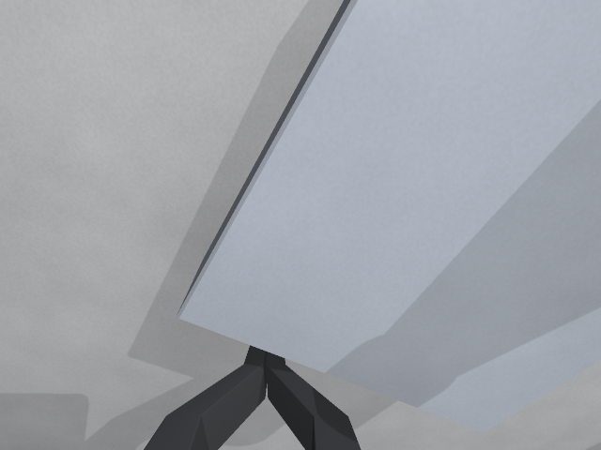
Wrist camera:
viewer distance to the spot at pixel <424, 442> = 15.1 cm
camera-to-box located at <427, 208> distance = 5.8 cm
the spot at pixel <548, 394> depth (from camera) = 13.3 cm
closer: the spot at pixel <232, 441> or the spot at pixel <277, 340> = the spot at pixel <277, 340>
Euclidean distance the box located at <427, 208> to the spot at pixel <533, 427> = 16.5 cm
